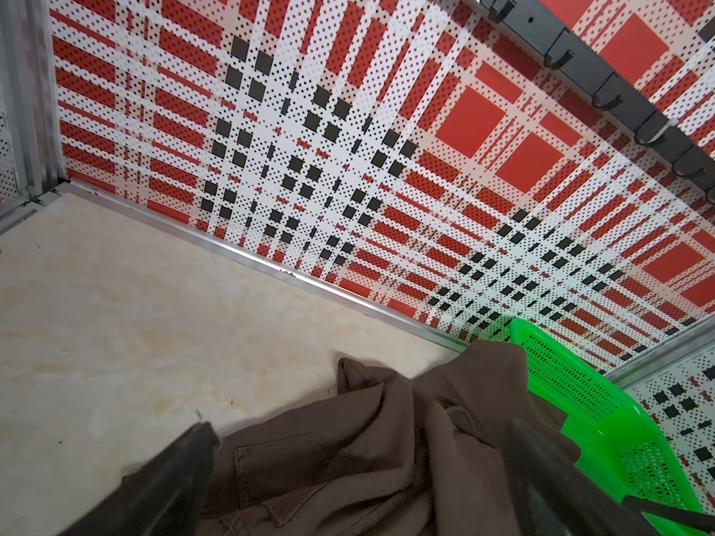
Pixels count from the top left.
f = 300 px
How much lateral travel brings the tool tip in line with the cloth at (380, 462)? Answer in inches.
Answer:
The lateral shift required before the jaws line up with the cloth at (380, 462) is 1 inch to the right.
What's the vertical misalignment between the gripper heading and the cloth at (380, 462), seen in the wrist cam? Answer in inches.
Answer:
According to the wrist camera, the cloth at (380, 462) sits relative to the claw's center line at 10 inches down.
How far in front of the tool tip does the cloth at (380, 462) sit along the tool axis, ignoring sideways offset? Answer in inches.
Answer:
Projected onto the approach axis, the distance from the fingertips to the cloth at (380, 462) comes to 6 inches.
